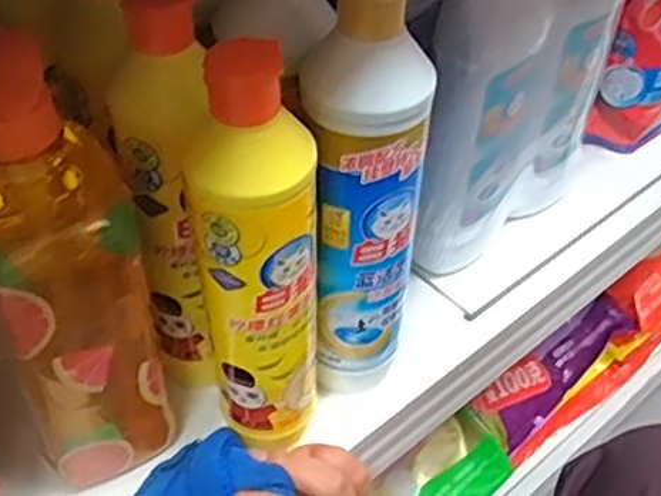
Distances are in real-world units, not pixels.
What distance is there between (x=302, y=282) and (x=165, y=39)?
0.116 meters

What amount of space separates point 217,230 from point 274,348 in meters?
0.075

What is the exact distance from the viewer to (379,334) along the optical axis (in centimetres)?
43.4

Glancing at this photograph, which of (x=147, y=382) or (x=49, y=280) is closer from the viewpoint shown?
(x=49, y=280)

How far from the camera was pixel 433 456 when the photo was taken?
81.0 cm

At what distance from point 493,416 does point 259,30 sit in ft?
1.964

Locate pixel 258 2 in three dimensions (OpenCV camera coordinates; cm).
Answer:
(-3.2, -10.9, 36.1)

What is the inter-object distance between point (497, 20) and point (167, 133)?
188mm

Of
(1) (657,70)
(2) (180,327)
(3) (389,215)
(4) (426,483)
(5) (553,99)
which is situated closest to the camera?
(3) (389,215)

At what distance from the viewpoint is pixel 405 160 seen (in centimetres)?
35.7

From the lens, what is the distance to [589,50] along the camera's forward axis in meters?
0.501

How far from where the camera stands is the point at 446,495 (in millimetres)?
785

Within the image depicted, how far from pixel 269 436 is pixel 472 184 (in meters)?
0.191

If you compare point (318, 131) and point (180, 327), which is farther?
point (180, 327)

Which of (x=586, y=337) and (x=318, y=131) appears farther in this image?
(x=586, y=337)

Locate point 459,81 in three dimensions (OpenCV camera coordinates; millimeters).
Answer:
(69, -89, 437)

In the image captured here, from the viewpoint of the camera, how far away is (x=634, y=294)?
3.119ft

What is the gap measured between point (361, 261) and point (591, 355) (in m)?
0.615

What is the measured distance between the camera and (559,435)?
931 mm

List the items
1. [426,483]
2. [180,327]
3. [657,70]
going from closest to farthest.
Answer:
[180,327] < [657,70] < [426,483]

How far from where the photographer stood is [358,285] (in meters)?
0.406

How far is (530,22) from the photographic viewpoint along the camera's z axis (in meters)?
0.441

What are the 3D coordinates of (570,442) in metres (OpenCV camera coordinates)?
(0.273, 0.221, 0.931)
